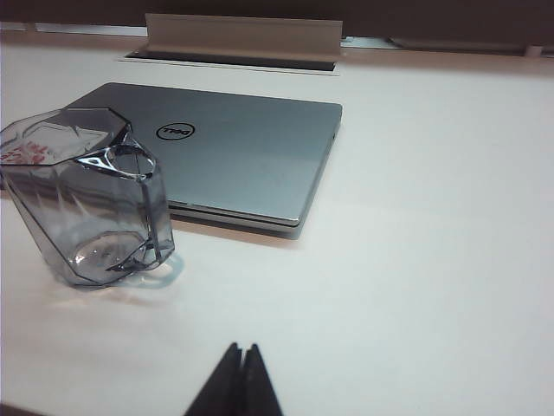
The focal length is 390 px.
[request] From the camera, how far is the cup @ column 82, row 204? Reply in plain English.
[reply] 22.7 cm from the camera.
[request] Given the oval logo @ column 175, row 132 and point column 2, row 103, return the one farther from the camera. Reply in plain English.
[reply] point column 2, row 103
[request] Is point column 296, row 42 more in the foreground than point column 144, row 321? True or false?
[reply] false
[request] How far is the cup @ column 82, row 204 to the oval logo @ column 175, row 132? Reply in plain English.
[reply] Best guess: 20.4 cm.
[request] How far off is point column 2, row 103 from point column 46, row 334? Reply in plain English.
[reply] Just about 44.0 cm.
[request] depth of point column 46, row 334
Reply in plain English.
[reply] It's about 24.2 cm away.
